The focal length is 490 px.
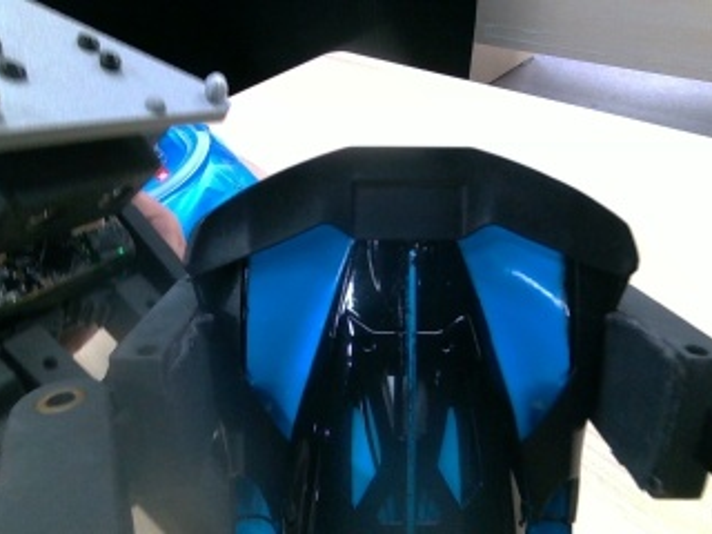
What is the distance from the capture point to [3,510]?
4.4 cm

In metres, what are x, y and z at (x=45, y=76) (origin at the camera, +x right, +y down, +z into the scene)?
(-0.061, -0.037, 0.094)

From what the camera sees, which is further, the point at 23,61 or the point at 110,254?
the point at 110,254

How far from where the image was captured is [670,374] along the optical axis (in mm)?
66

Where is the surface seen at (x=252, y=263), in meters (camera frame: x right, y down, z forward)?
(-0.016, -0.001, 0.073)

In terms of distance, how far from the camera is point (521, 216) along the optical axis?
71mm

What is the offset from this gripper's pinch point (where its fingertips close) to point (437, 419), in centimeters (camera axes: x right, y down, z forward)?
(0.5, 1.8, -3.5)

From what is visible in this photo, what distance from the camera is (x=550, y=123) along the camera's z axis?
433 mm

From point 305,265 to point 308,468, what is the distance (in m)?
0.033

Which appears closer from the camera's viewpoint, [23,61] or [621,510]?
[23,61]

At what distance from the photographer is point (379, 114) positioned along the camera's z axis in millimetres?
494

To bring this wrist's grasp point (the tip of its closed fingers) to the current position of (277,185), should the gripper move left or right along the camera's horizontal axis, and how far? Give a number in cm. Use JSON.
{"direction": "left", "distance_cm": 1.9}

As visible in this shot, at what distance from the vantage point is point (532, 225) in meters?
0.072

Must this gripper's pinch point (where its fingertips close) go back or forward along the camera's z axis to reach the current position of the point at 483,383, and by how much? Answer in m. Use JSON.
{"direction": "back", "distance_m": 0.035}

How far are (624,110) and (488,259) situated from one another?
1.593 meters

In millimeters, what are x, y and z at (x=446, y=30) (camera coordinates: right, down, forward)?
(207, -544, 1107)

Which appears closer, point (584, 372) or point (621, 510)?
point (584, 372)

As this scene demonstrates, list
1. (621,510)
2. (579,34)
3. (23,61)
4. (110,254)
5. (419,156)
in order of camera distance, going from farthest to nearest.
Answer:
(579,34), (621,510), (110,254), (23,61), (419,156)

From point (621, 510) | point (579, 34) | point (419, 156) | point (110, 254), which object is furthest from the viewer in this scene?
point (579, 34)

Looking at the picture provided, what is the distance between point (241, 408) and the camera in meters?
0.076

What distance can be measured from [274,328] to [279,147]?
42.1 centimetres

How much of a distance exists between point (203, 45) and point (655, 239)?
72.5 cm

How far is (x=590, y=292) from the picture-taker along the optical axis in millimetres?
76

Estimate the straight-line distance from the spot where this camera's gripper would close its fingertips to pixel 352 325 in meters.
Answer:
0.037

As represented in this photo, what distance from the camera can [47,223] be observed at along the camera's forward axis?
112mm

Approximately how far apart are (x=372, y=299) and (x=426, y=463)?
0.091 ft

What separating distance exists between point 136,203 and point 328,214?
0.373 feet
